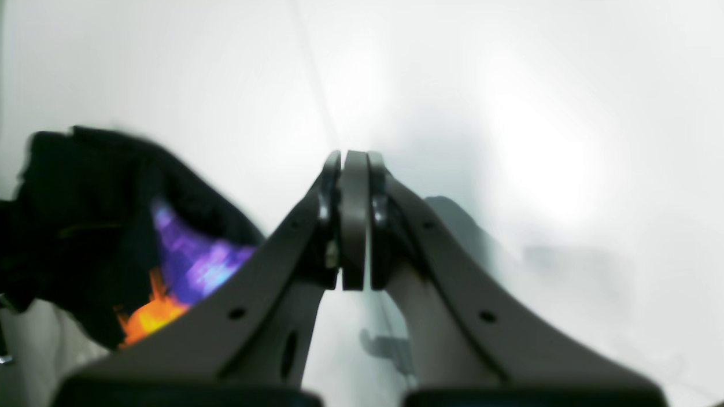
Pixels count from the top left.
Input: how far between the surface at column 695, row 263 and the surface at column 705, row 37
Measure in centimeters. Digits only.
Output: 10.0
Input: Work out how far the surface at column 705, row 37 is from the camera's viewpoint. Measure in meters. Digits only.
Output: 0.135
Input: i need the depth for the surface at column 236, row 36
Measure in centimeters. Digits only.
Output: 23.2
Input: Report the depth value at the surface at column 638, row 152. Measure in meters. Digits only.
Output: 0.147
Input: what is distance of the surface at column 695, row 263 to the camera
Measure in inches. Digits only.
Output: 5.6
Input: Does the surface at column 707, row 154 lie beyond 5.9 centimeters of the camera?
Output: Yes.
